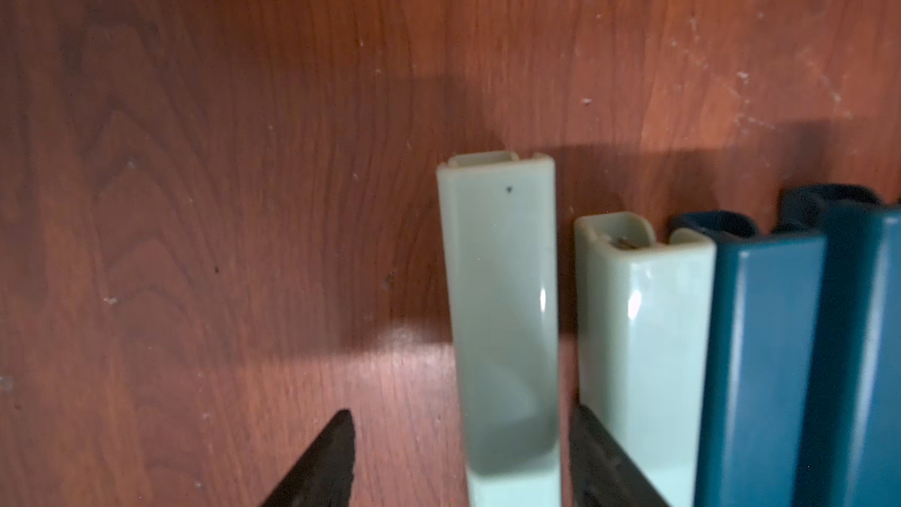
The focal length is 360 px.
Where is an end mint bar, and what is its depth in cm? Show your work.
Location: (499, 300)
Endpoints: (453, 340), (558, 338)
Size in the image = √((558 - 453)² + (340 - 338)²) = 105 px
Actual size ≈ 2.7 cm
Depth = focal length × actual size / size in the image = 360 × 2.7 / 105 = 9.3 cm
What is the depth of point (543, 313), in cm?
9.0
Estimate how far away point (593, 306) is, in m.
0.104
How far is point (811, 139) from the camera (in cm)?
12.3
